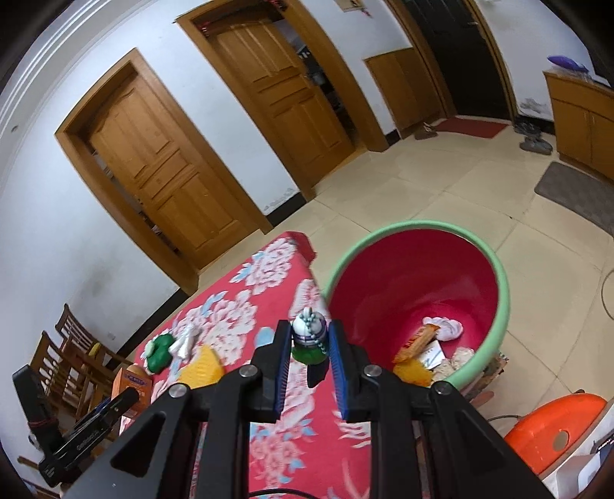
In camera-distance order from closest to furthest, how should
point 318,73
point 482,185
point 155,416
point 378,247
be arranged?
point 155,416 < point 378,247 < point 482,185 < point 318,73

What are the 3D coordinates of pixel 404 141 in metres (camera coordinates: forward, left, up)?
(1.913, -0.930, 1.217)

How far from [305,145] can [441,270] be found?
6.700ft

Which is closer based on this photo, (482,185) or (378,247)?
(378,247)

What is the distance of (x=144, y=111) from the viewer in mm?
1280

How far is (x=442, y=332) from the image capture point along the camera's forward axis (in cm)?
38.0

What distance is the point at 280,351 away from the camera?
95 mm

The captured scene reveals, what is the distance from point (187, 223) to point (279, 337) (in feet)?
7.20

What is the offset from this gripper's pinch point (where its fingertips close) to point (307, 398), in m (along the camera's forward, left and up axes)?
(0.082, 0.002, -0.096)

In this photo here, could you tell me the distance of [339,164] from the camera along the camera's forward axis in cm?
225.3

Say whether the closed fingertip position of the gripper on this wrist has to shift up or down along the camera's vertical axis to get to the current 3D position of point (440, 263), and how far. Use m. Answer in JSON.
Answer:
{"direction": "up", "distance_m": 0.042}

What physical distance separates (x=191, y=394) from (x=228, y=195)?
2040 millimetres

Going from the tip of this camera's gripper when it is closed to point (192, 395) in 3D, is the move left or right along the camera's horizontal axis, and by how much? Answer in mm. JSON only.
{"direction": "left", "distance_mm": 42}

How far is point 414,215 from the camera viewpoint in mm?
1165

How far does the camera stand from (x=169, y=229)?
6.362ft

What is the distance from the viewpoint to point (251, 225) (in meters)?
2.10

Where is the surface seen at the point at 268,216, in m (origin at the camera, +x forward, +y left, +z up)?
(1.906, 0.329, 0.419)

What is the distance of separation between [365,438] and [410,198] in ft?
4.52

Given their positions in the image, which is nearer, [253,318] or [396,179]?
[253,318]

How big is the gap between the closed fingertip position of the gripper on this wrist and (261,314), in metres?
0.23

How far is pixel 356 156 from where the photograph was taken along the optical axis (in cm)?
217.7

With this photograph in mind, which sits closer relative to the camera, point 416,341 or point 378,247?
point 378,247

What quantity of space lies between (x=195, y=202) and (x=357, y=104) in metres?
1.71

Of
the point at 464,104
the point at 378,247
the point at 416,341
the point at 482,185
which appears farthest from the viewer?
the point at 464,104

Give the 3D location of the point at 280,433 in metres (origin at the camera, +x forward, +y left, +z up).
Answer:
(0.194, 0.028, -0.169)

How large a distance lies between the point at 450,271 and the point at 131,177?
234.3cm

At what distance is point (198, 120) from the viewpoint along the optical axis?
4.425ft
